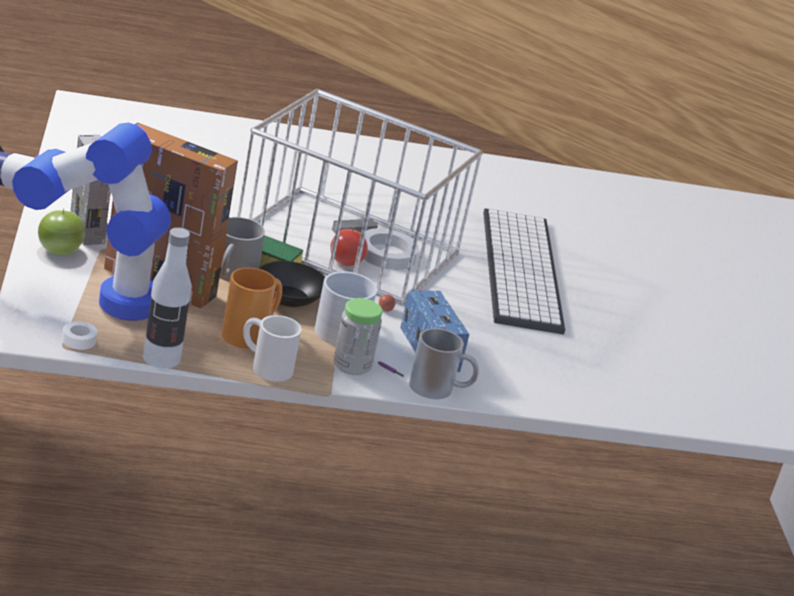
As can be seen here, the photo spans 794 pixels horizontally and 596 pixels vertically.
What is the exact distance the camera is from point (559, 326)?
296.3 centimetres

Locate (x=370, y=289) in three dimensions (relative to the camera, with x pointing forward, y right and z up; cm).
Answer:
(280.8, -4.6, 1.5)

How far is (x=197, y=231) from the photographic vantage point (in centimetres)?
274.4

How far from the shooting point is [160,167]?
2.723 m

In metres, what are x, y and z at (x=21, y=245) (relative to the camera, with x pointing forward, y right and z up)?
(2.874, -0.653, 0.091)

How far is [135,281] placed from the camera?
106.81 inches

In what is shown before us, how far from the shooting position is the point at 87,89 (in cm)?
545.0

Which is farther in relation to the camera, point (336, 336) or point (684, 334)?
point (684, 334)

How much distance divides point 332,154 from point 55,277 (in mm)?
818

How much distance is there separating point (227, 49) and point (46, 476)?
8.713ft

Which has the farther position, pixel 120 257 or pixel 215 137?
pixel 215 137

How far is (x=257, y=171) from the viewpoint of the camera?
3028 millimetres

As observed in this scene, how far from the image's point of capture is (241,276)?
2730mm

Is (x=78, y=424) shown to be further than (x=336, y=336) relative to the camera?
Yes

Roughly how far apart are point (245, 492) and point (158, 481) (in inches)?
7.77

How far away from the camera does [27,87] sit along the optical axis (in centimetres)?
537.9

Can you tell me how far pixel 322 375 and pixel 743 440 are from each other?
71.8 centimetres
